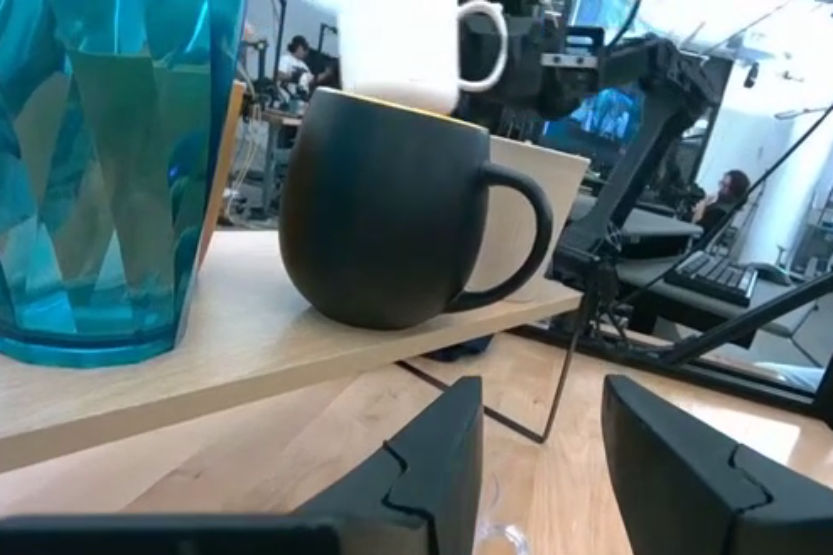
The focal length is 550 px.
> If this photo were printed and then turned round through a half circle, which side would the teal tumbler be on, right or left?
Right
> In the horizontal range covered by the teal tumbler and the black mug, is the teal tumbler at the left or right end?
Left
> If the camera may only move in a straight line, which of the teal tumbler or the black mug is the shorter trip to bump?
The teal tumbler
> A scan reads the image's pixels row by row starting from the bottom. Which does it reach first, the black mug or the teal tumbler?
The black mug
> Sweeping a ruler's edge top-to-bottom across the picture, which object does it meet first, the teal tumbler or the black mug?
The teal tumbler
